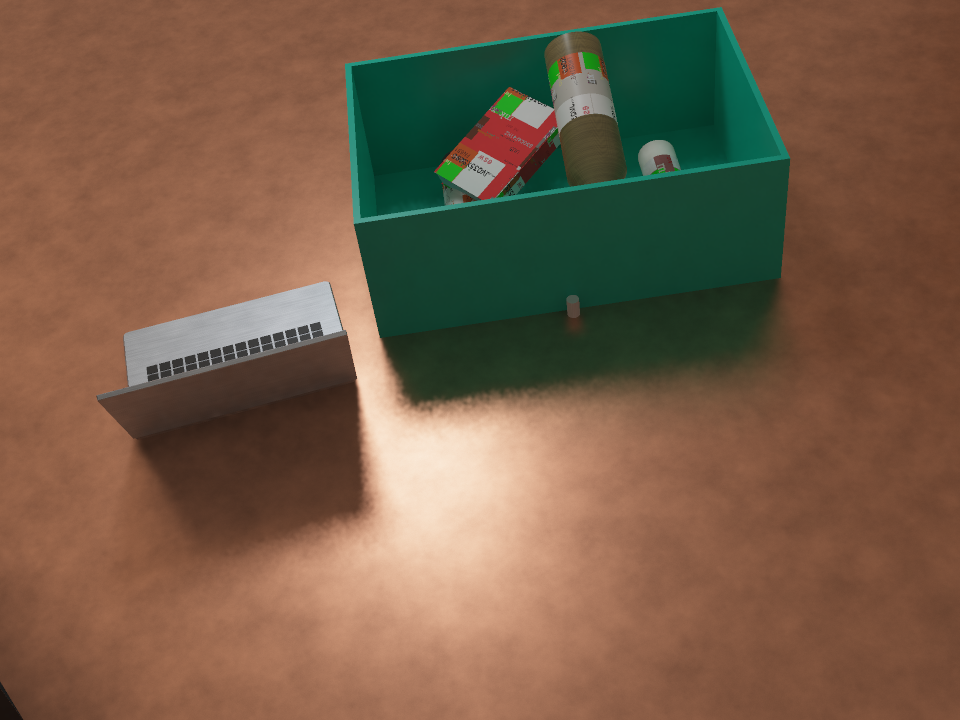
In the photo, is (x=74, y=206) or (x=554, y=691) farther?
(x=74, y=206)

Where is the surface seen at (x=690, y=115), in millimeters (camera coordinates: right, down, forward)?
(353, -409, 2169)

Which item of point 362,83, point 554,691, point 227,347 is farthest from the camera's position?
point 362,83

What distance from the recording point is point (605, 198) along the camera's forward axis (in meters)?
1.775

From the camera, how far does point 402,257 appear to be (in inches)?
71.35

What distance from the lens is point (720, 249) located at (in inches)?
73.36

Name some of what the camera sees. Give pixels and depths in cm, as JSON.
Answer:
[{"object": "book", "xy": [502, 148], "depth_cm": 199.5}, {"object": "cap", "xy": [573, 306], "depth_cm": 188.7}]

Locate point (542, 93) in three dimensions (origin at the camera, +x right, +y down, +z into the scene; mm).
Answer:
(102, -434, 2108)

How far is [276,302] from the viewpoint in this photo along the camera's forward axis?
1979 millimetres

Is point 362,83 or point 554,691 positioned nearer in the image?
point 554,691

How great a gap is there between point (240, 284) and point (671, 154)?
0.712 m

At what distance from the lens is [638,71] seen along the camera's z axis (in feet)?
6.879

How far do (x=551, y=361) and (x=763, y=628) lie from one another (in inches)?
20.17

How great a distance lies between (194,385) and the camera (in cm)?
167.8

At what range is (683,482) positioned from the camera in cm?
167.1

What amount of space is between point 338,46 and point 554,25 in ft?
1.366

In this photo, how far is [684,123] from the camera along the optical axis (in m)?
2.179

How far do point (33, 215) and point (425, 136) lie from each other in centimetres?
69.0
